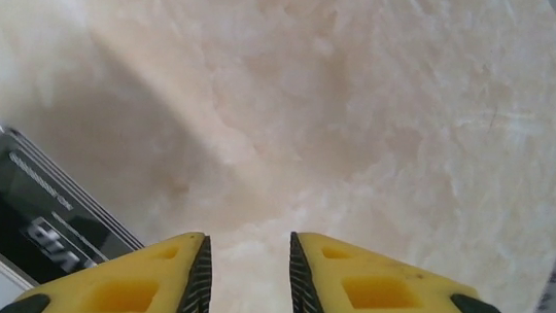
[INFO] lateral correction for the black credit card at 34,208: left
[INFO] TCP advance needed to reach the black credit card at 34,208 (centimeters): 4.6
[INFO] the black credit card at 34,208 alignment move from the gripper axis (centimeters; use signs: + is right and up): -7.8, -2.7
